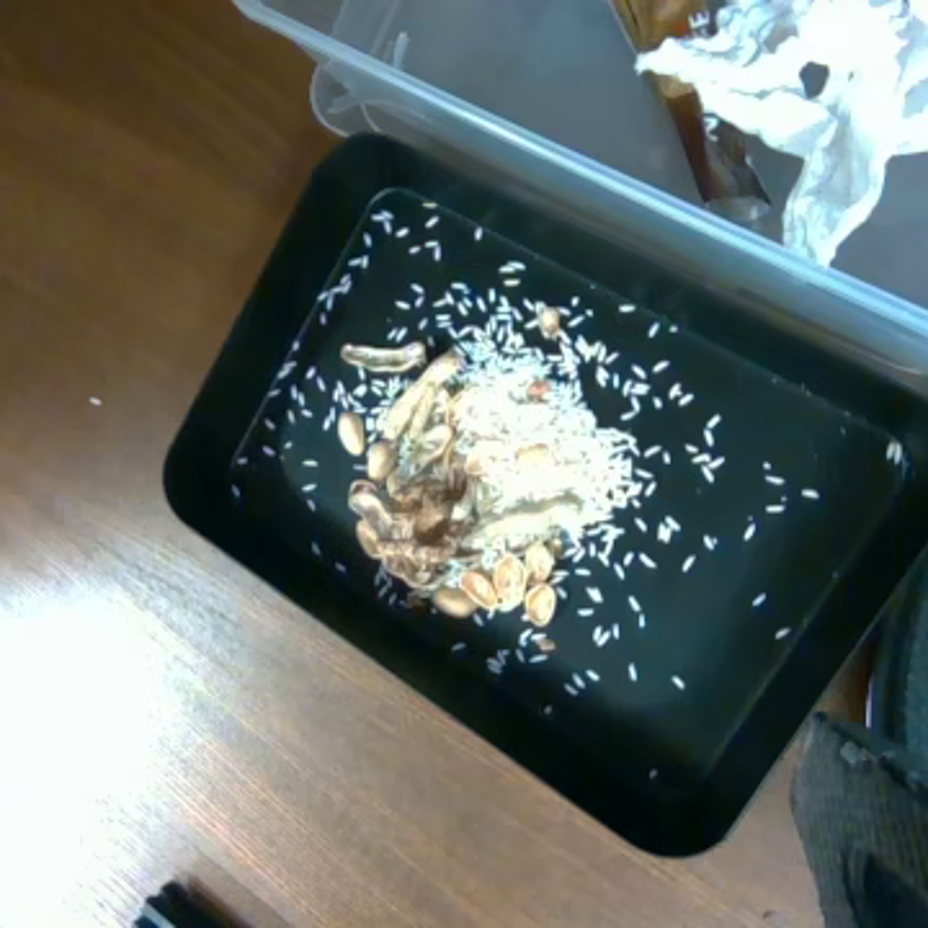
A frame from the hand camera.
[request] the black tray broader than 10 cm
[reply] Yes
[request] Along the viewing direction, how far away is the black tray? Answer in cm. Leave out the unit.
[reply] 34.0
